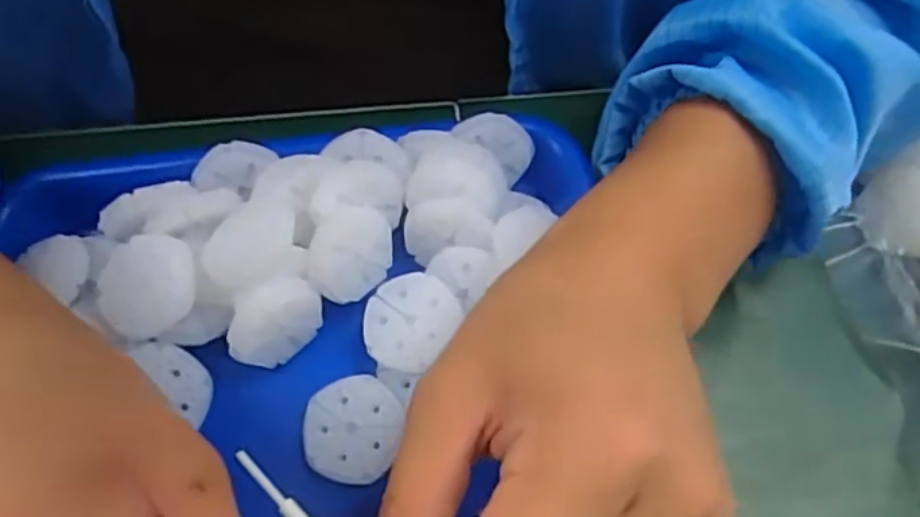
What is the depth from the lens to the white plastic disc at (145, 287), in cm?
27.9
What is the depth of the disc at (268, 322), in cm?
28.5
